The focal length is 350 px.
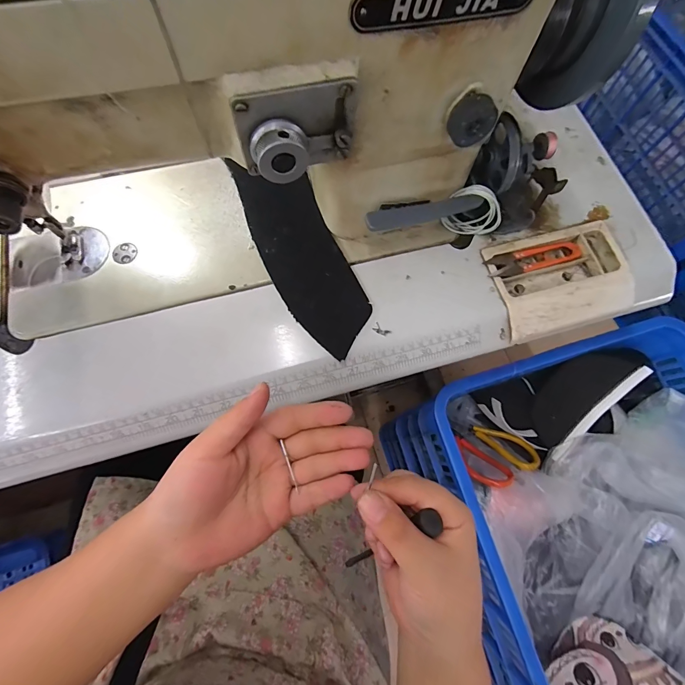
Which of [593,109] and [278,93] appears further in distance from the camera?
[593,109]

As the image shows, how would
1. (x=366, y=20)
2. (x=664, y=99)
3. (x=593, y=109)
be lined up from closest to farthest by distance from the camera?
(x=366, y=20) → (x=664, y=99) → (x=593, y=109)

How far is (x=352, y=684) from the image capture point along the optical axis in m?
0.382

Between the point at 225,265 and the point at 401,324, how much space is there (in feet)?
0.629

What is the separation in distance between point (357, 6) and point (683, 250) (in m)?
1.199

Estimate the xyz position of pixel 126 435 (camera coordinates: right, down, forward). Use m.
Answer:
(-0.199, 0.086, 0.321)

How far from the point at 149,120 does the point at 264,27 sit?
9.4 centimetres

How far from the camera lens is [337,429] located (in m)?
0.235

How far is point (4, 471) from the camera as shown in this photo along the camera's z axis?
309 millimetres

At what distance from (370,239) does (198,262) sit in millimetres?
183

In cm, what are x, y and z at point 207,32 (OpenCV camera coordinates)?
(-7.1, -16.3, 18.2)

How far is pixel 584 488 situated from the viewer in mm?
521

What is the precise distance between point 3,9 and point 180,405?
26.7cm

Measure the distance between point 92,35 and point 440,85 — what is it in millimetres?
208

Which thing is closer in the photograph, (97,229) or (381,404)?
(97,229)

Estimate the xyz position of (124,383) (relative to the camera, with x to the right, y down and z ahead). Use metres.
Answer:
(-0.206, 0.039, 0.327)

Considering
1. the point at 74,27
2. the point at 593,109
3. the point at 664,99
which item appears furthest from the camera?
the point at 593,109

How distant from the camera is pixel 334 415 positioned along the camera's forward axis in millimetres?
235

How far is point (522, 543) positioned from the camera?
1.526 ft

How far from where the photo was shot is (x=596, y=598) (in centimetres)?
51.2

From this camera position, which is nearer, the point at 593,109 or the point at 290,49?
the point at 290,49

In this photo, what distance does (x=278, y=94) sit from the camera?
21.3 centimetres

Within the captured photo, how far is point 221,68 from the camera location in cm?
19.8
